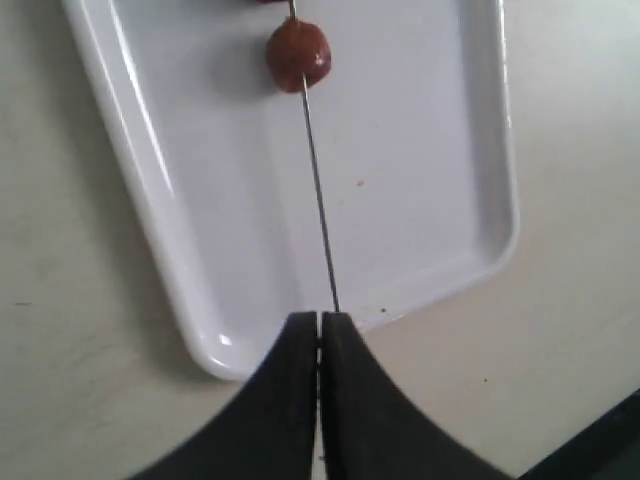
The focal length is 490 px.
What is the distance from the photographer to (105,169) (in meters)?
0.200

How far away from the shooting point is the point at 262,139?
0.222 metres

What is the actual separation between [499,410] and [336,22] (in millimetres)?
256

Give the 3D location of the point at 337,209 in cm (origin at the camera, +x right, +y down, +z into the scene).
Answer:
(1.0, -0.4, 24.5)

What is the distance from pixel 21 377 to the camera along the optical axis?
205 mm

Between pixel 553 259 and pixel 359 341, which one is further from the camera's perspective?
pixel 553 259

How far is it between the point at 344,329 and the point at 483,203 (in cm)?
19.9

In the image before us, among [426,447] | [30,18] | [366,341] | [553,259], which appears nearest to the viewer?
[426,447]

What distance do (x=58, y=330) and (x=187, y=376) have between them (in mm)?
60

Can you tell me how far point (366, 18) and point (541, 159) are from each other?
0.458ft

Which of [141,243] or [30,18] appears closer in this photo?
[30,18]

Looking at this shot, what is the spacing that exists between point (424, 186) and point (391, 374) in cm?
10.8

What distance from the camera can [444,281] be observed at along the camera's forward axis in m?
0.276

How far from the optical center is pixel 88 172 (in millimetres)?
198

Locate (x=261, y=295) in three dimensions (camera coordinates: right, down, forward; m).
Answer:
(-0.027, 0.038, 0.238)

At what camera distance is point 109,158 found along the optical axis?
0.200 meters

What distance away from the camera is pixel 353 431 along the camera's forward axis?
0.070m

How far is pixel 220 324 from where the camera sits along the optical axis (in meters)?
0.233

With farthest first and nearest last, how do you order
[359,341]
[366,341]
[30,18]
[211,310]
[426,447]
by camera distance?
[366,341], [211,310], [30,18], [359,341], [426,447]

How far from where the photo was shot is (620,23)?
296 mm

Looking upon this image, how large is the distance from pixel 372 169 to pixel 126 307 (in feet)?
0.432

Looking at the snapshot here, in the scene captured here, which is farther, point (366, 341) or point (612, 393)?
point (612, 393)

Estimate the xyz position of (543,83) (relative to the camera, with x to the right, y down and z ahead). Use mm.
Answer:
(128, -76, 282)
